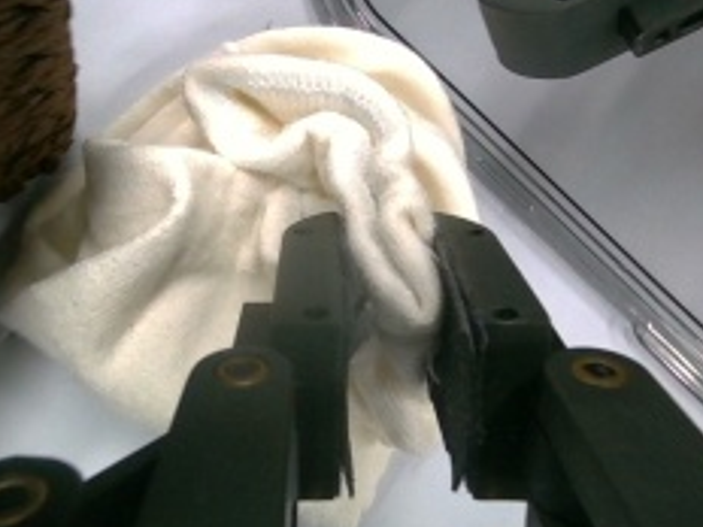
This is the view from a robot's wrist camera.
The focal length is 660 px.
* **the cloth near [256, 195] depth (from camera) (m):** 0.09
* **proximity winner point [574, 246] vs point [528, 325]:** point [528, 325]
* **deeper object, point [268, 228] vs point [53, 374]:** point [53, 374]
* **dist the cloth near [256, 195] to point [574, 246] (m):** 0.10
